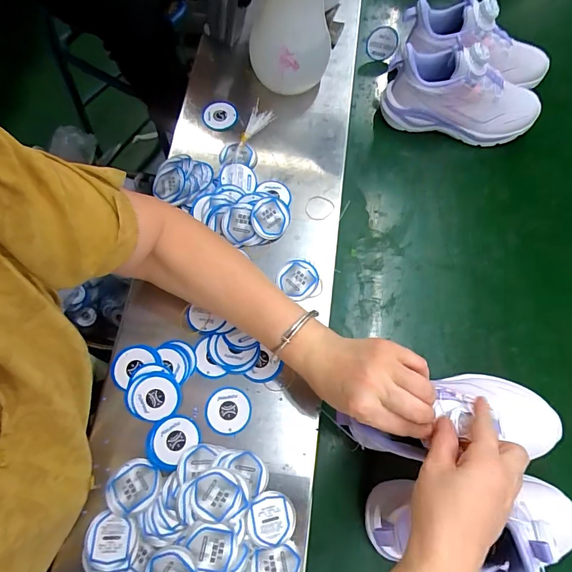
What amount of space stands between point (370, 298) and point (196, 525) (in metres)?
0.312

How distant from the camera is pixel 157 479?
0.387 metres

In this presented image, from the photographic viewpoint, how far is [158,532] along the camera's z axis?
369 mm

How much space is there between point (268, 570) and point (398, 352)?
0.244 meters

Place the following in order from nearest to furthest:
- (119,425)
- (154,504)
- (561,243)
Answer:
(154,504), (561,243), (119,425)

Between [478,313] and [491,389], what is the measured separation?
0.386 feet

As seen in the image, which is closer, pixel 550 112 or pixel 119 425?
pixel 550 112

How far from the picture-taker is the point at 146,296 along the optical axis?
1.647 ft

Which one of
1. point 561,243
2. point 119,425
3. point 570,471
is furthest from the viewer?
point 119,425

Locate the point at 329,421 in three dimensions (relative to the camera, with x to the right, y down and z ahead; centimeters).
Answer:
(4.9, 15.4, 44.0)

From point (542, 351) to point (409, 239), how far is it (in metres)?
0.216

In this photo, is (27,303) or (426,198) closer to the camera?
(27,303)

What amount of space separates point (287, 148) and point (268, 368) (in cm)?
30.2

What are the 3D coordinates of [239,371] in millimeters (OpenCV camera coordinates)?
(-51, 94, 427)

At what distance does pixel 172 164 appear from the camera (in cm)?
48.6

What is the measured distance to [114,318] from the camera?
0.835 meters

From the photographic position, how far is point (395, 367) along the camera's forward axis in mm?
318

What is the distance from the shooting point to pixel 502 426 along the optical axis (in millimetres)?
379

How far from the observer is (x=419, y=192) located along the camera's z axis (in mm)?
540

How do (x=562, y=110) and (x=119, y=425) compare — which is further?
(x=119, y=425)

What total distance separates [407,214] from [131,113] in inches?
36.24

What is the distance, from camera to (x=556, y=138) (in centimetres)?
56.7

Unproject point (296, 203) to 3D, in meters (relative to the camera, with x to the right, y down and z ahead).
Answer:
(0.014, -0.107, 0.503)
